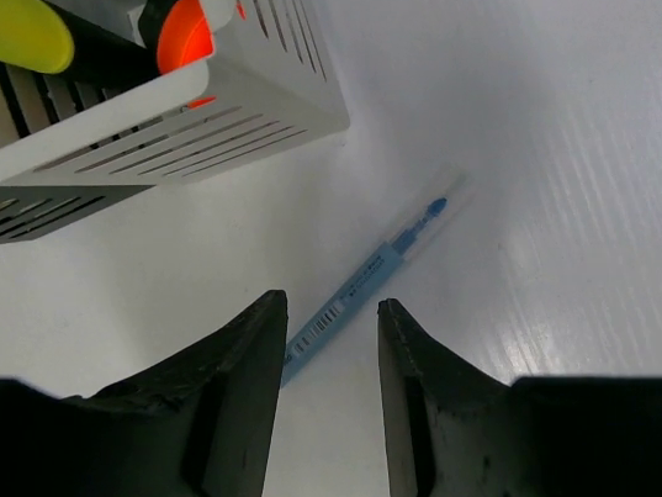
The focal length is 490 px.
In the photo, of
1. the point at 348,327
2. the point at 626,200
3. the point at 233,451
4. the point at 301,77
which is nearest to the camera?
the point at 233,451

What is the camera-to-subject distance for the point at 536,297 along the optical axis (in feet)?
0.578

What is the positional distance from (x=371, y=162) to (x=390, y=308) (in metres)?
0.075

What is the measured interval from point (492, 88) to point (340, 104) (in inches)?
2.15

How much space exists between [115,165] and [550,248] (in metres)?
0.146

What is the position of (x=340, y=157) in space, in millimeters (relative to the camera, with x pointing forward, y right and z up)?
(188, 4, 35)

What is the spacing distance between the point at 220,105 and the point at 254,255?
0.319 feet

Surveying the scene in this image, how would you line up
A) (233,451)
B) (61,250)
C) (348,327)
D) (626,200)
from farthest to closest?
(61,250), (348,327), (626,200), (233,451)

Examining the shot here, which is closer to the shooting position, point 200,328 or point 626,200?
point 626,200

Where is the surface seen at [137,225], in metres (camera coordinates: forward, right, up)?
(0.214, -0.084, 0.010)

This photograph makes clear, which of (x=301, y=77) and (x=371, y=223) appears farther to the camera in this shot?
(x=371, y=223)

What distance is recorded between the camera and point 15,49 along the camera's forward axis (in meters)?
0.114

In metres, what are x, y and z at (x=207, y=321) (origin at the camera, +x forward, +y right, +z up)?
(0.212, -0.053, -0.032)

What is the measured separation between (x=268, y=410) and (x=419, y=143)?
0.110 meters

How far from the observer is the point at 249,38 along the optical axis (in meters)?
0.096

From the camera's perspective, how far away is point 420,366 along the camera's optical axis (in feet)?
0.289

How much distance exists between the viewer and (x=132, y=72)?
0.152 metres

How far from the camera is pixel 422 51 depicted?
0.175 metres

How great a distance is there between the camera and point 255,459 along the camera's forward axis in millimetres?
109

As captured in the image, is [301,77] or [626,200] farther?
[626,200]

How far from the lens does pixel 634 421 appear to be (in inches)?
1.24

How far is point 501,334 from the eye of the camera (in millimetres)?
181

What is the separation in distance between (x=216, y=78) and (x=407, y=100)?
0.106 metres
